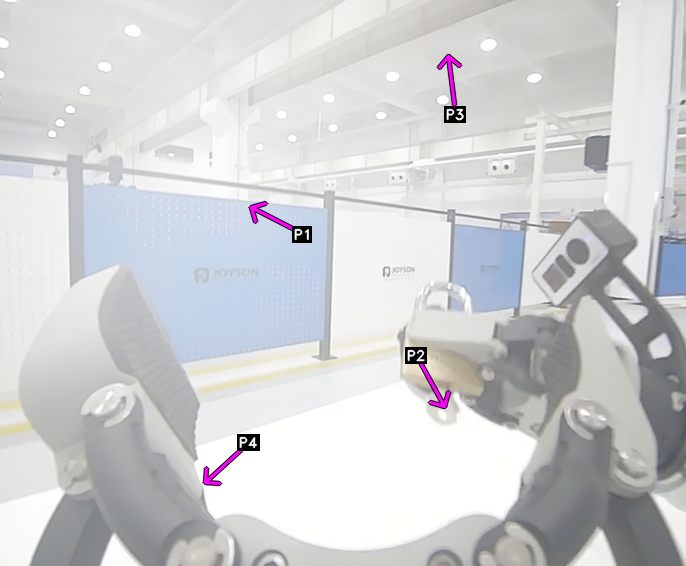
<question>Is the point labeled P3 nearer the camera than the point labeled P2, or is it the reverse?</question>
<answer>point labeled P2</answer>
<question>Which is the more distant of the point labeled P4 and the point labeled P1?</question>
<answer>point labeled P1</answer>
